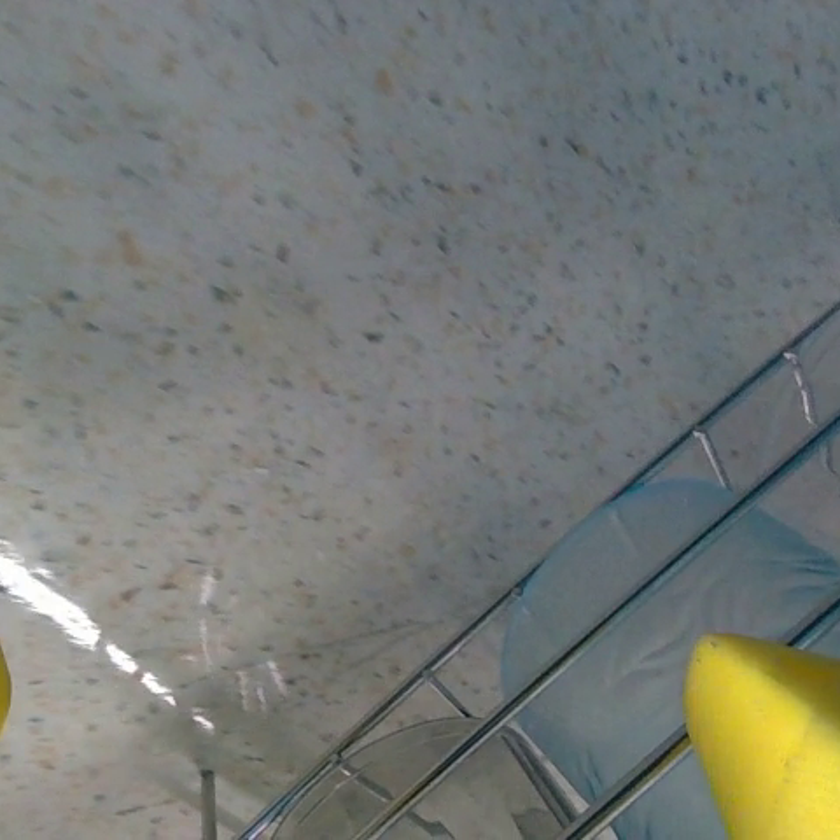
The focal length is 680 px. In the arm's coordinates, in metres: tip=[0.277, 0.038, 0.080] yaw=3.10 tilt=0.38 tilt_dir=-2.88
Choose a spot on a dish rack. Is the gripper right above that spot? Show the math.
Dish rack: at (774, 445)
Going straight down, the gripper lands at: (232, 466)
Gap right in the picture ≈ 0.171 m
Gap up in the picture ≈ -0.018 m, ignoring height (the point only appears above the landing spot because of the viewpoint)
Picture right, in the arm's axes = (cos(yaw), sin(yaw)) = (cos(3.10), sin(3.10)) = (-0.999, 0.042)
Picture up, in the arm's axes = (-sin(yaw), cos(yaw)) = (-0.042, -0.999)
Move = gap right · picture right + gap up · picture up = 0.171 · (-0.999, 0.042) + (-0.018) · (-0.042, -0.999) = (-0.170, 0.025) m
Goal = tip + move = (0.277, 0.038) + (-0.170, 0.025) = (0.107, 0.063) m
Distance to move = √((-0.170)² + 0.025²) = 0.172 m
Lined up (within 0.02 m)? 0.172 ≥ 0.02, so no
